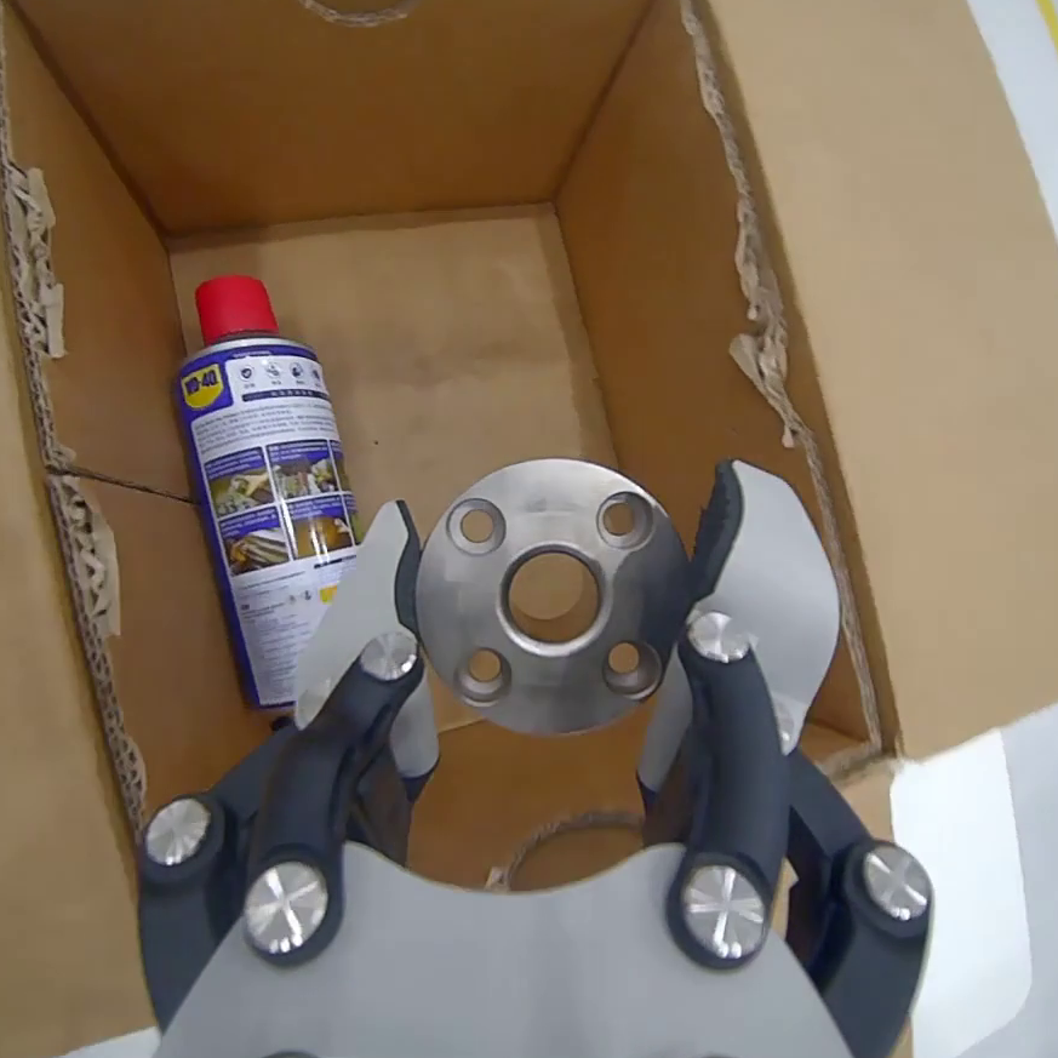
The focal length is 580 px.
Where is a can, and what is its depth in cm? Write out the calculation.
Pixel: (262, 440)
Opposite edges: (199, 503), (346, 470)
Span in the image = sqrt((346 - 199)^2 + (503 - 470)^2) = 151 px
Actual span ≈ 6.1 cm
Depth = focal length * actual span / span in the image = 580 * 6.1 / 151 = 23.4 cm
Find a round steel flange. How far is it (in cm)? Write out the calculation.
Pixel: (542, 680)
Opposite edges: (552, 459), (552, 733)
Span in the image = 733 - 459 = 274 px
Actual span ≈ 5.1 cm
Depth = focal length * actual span / span in the image = 580 * 5.1 / 274 = 10.8 cm
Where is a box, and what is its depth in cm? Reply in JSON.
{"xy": [564, 183], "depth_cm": 32.5}
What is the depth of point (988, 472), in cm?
20.3
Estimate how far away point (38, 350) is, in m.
0.148
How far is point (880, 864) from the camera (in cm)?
6.7
